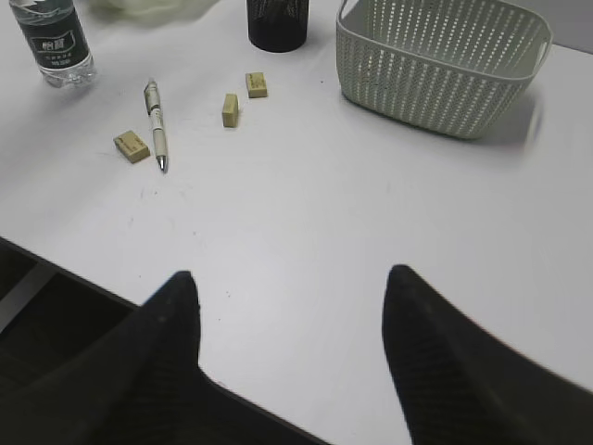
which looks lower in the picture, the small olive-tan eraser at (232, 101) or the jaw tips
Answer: the jaw tips
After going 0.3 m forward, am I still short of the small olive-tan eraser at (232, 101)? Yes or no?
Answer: yes
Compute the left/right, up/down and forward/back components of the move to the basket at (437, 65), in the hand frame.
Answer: right 0.139 m, then up 0.016 m, then forward 0.335 m
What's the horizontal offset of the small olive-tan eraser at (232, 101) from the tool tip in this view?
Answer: left 0.059 m
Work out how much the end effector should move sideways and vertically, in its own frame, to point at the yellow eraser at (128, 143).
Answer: left 0.159 m, then down 0.059 m
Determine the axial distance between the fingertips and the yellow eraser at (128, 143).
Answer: roughly 0.344 m
